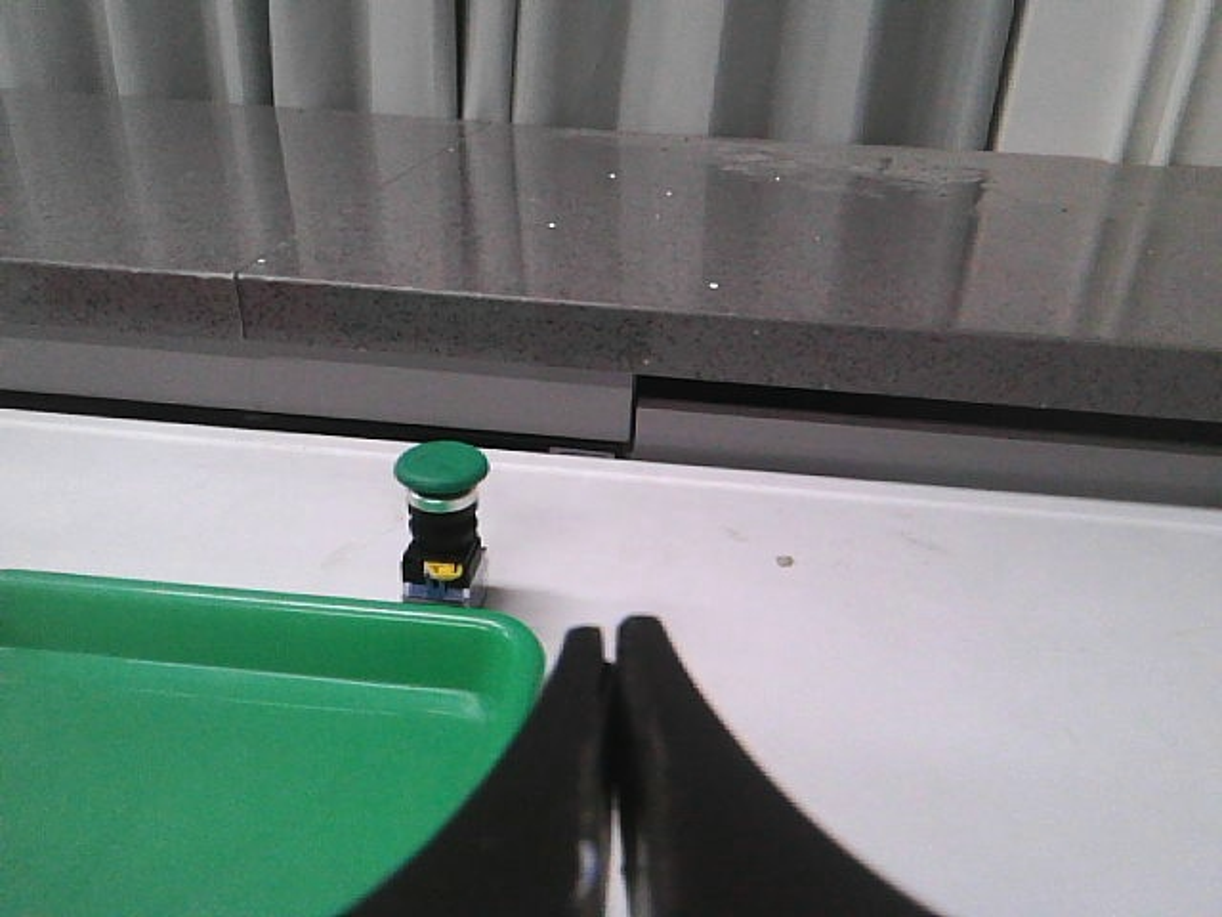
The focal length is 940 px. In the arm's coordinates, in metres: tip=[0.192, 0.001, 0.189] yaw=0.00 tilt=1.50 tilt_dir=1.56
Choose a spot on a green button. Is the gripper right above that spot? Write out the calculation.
Green button: pixel (440, 469)
Where the gripper would land: below the picture
Gap right in the picture: about -0.067 m
Gap up in the picture: about 0.249 m
Picture right, in the arm's axes = (cos(yaw), sin(yaw)) = (cos(0.00), sin(0.00)) = (1.000, 0.000)
Picture up, in the arm's axes = (-sin(yaw), cos(yaw)) = (0.000, 1.000)
Move = gap right * picture right + gap up * picture up = -0.067 * (1.000, 0.000) + 0.249 * (0.000, 1.000) = (-0.067, 0.249) m
Target = tip + move = (0.192, 0.001) + (-0.067, 0.249) = (0.125, 0.250) m
Distance to move = sqrt((-0.067)^2 + 0.249^2) = 0.258 m
Lined up (within 0.02 m)? 0.258 >= 0.02, so no
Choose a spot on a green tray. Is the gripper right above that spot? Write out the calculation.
Green tray: pixel (218, 749)
Where the gripper would land: below the picture
Gap right in the picture: about -0.135 m
Gap up in the picture: about 0.170 m
Picture right, in the arm's axes = (cos(yaw), sin(yaw)) = (cos(0.00), sin(0.00)) = (1.000, 0.000)
Picture up, in the arm's axes = (-sin(yaw), cos(yaw)) = (0.000, 1.000)
Move = gap right * picture right + gap up * picture up = -0.135 * (1.000, 0.000) + 0.170 * (0.000, 1.000) = (-0.135, 0.170) m
Target = tip + move = (0.192, 0.001) + (-0.135, 0.170) = (0.057, 0.171) m
Distance to move = sqrt((-0.135)^2 + 0.170^2) = 0.217 m
Lined up (within 0.02 m)? 0.217 >= 0.02, so no
